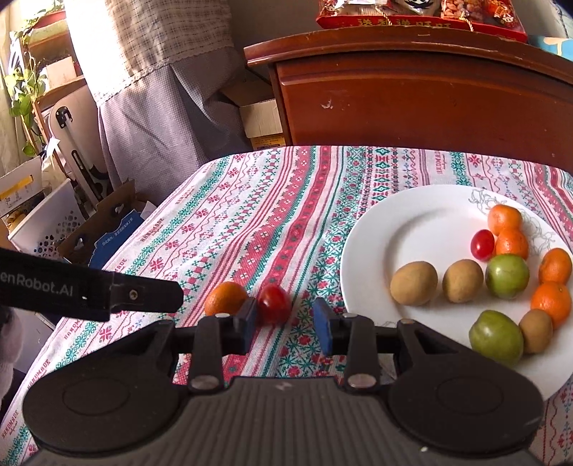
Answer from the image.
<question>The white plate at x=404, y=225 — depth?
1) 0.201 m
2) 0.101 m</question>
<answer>1</answer>
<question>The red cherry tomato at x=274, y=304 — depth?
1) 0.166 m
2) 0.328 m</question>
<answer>1</answer>
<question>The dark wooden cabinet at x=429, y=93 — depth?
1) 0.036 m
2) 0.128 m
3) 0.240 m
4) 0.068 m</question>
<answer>3</answer>
